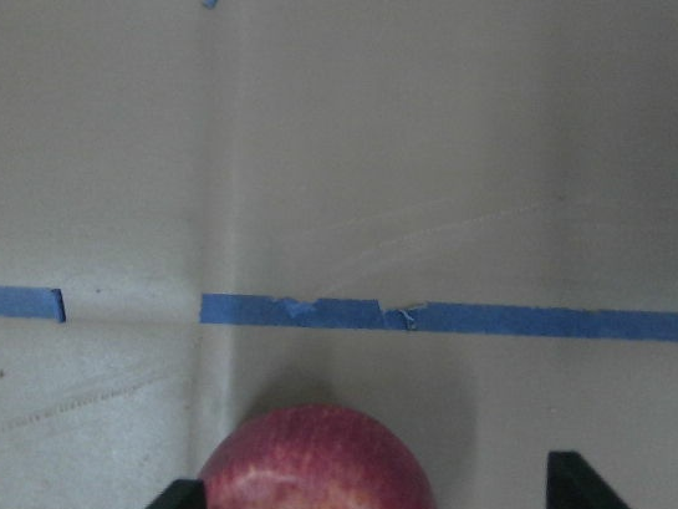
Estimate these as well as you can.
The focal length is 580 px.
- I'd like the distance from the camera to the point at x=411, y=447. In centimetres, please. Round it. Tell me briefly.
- 20 centimeters from the camera.
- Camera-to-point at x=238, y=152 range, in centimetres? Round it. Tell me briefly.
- Roughly 19 centimeters.
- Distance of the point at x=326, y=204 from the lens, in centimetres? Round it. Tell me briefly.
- Somewhere near 19 centimeters.
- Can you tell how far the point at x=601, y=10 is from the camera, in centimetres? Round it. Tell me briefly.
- The depth is 20 centimeters.
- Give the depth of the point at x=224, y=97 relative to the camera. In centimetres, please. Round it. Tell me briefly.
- Its depth is about 19 centimeters.
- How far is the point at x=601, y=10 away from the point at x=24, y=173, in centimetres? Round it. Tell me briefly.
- roughly 20 centimeters
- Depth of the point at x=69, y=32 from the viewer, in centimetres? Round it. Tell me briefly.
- Somewhere near 19 centimeters.
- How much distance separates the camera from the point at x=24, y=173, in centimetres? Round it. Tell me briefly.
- About 19 centimeters from the camera.
